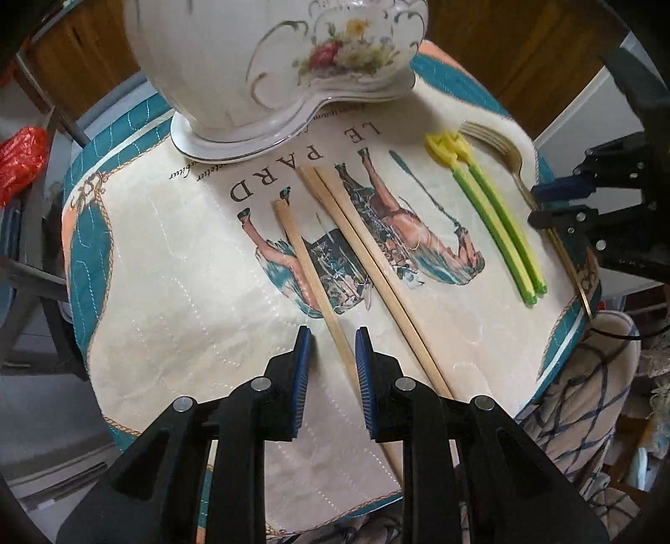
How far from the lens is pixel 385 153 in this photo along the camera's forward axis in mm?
155

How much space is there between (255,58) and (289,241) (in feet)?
0.309

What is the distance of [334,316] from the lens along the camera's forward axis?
0.129m

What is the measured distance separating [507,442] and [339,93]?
19.0 cm

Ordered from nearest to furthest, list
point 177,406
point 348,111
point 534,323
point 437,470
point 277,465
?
point 437,470, point 177,406, point 277,465, point 534,323, point 348,111

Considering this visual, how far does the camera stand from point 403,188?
0.150 m

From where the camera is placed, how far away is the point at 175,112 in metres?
0.128

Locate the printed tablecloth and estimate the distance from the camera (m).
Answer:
[176, 268], 0.128 m

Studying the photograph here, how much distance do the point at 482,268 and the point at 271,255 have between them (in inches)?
4.96

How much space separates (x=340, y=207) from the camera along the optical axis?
0.141m

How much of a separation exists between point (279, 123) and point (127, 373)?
0.173 m

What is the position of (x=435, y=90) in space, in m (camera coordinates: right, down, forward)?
(0.095, -0.169, 0.178)

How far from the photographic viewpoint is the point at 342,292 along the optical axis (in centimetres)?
13.2

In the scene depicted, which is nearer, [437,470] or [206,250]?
[437,470]

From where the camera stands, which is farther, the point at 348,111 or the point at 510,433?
the point at 348,111

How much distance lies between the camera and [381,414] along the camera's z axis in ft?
0.225

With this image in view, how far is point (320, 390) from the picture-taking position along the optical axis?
12.0cm

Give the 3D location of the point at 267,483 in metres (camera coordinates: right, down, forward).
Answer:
(-0.036, 0.116, 0.105)
